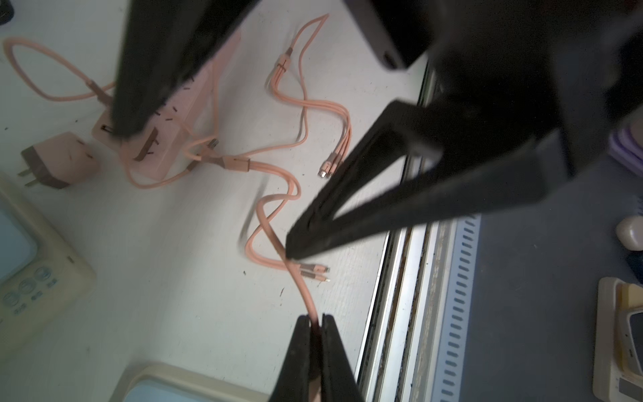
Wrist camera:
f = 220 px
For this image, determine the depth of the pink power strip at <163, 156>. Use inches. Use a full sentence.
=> The camera is separated from the pink power strip at <163, 156> by 10.1 in.
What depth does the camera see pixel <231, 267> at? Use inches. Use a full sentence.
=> The range from the camera to pixel <231, 267> is 10.7 in.
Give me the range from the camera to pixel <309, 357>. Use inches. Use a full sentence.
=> Relative to the camera, pixel <309, 357> sits at a depth of 2.8 in.
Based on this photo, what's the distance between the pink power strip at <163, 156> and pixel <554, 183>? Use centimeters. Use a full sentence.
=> The actual distance between the pink power strip at <163, 156> and pixel <554, 183> is close to 30.9 cm.
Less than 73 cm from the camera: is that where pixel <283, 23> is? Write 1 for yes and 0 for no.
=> 1
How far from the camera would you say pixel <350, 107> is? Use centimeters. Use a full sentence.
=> Relative to the camera, pixel <350, 107> sits at a depth of 34.6 cm.
